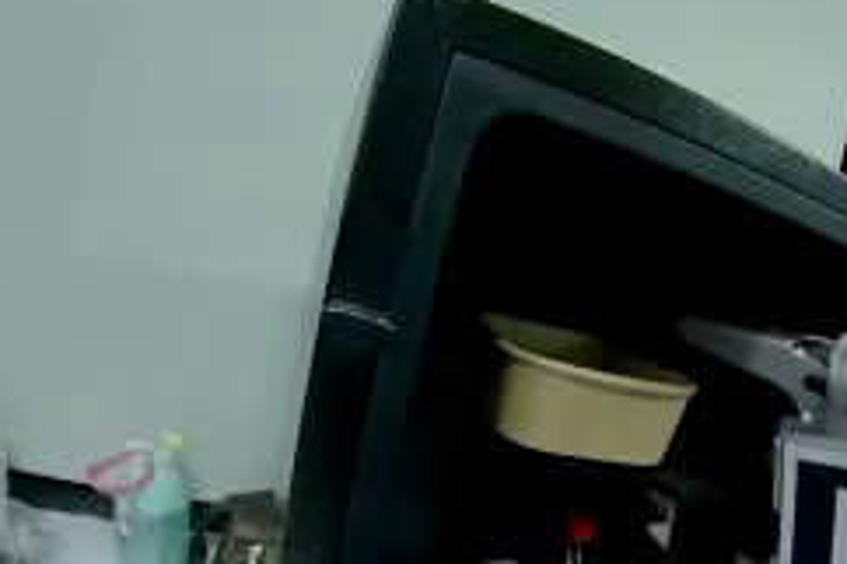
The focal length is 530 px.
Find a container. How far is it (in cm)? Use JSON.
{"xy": [593, 394], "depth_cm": 25.3}
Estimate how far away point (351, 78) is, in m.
0.65
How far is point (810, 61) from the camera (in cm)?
91.3
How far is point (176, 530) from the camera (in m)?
0.59
